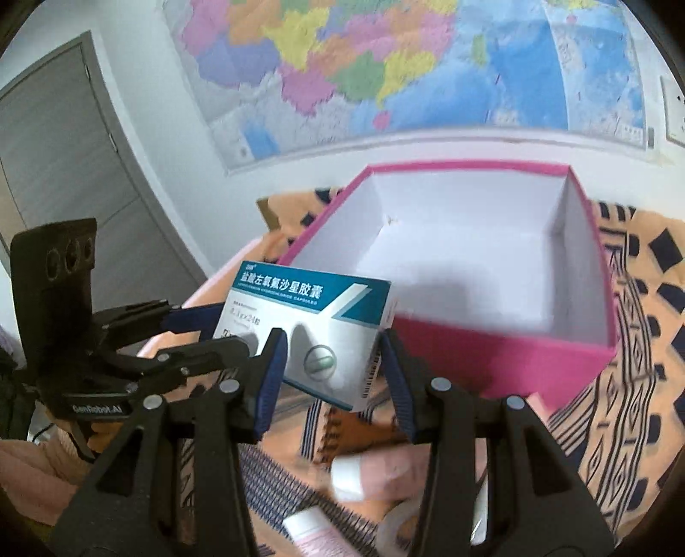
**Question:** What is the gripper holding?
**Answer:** The gripper is holding a white and teal medicine carton with Chinese text.

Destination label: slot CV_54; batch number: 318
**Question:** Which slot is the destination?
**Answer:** The destination is slot CV_54.

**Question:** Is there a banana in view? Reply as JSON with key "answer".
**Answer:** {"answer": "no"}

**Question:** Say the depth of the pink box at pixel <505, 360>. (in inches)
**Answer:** 5.3 in

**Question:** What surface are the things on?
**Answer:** They are on a patterned cloth in orange, black and cream tones.

